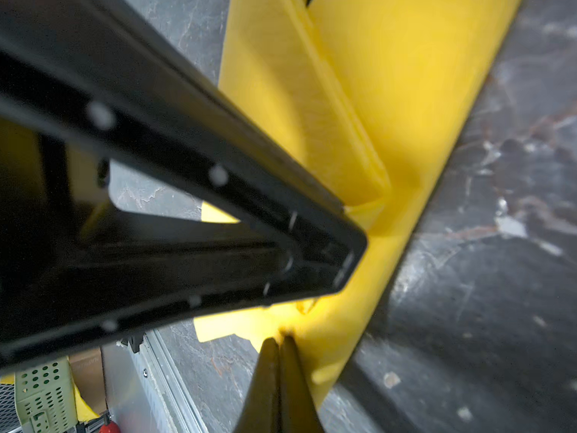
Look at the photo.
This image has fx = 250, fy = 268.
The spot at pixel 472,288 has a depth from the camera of 0.063 m.
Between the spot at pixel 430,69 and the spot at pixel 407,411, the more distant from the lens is the spot at pixel 407,411.
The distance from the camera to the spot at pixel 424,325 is 0.073 m.
